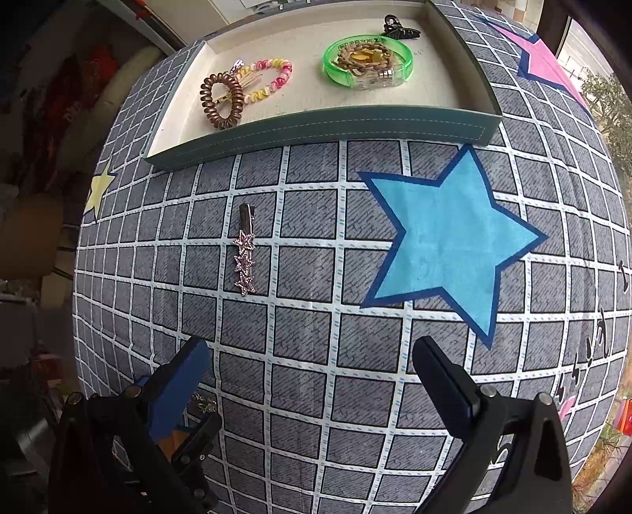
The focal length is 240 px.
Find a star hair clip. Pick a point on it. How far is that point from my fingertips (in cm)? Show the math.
Where the fingertips would meet: pixel (311, 336), depth: about 12.9 cm
Star hair clip: pixel (244, 241), depth: about 15.8 cm
Forward = object depth - fingertip depth = 15.8 - 12.9 = 2.9 cm
Right of the fingertips: about -4.5 cm
Down from the fingertips: about -5.5 cm
Total distance = sqrt(forward^2 + right^2 + down^2) = sqrt(2.9^2 + (-4.5)^2 + (-5.5)^2) = 7.7 cm
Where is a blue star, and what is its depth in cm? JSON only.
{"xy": [455, 241], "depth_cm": 12.7}
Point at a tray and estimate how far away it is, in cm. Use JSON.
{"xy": [446, 101], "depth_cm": 13.1}
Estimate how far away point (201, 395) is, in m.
0.17
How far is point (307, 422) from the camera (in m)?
0.14
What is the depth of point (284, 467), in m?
0.14
